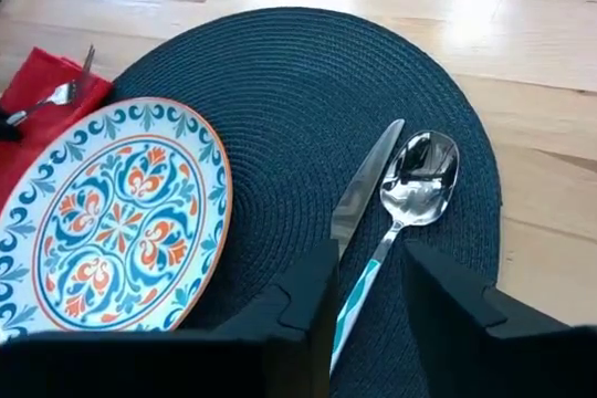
wrist frame vert delta from the tool axis to the fork - Up: 3.3 cm
forward gripper travel left to the fork - 25.8 cm
L/R of the spoon w.r.t. gripper - Right
fingertip-to-knife at <348, 211> lateral offset - Left: 0.8 cm
lateral correction for the fork - Left
